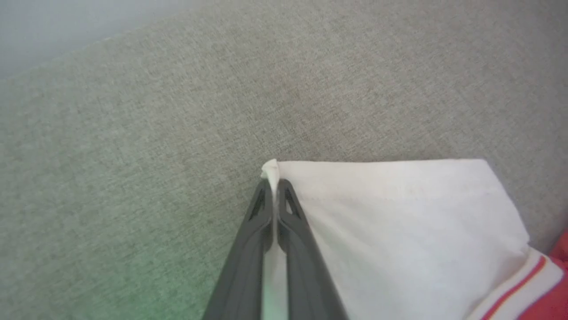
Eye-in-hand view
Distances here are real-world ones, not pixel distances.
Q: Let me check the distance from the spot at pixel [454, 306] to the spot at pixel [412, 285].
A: I get 2.2 cm.
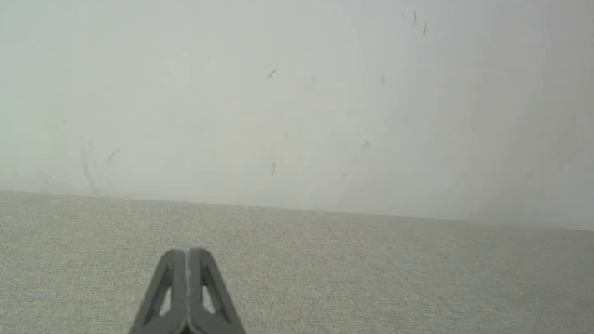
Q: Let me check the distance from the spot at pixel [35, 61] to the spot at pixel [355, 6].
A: I get 39.1 cm.
